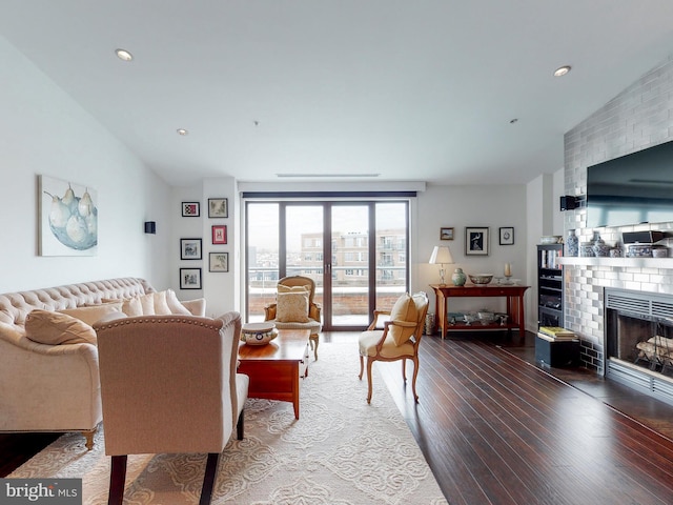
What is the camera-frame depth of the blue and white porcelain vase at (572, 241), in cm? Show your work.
Edges: (572, 229), (571, 257)
Actual size across the line of sight ≈ 31.8 cm
Apparent size = √((572 − 571)² + (257 − 229)²) = 28 px
Focal length ≈ 340 px
Depth = focal length × actual size / apparent size = 340 × 31.8 / 28 = 386.1 cm
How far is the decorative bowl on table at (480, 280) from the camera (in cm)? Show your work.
Edges: (468, 277), (493, 277)
Actual size across the line of sight ≈ 37.4 cm
Apparent size = 493 − 468 = 25 px
Depth = focal length × actual size / apparent size = 340 × 37.4 / 25 = 508.6 cm
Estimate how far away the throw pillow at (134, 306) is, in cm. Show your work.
Edges: (122, 306), (142, 306)
Actual size across the line of sight ≈ 18.2 cm
Apparent size = 142 − 122 = 20 px
Depth = focal length × actual size / apparent size = 340 × 18.2 / 20 = 309.4 cm
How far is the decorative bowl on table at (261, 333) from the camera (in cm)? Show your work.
Edges: (241, 335), (278, 332)
Actual size across the line of sight ≈ 31.9 cm
Apparent size = √((278 − 241)² + (335 − 332)²) = 37 px
Depth = focal length × actual size / apparent size = 340 × 31.9 / 37 = 293.1 cm
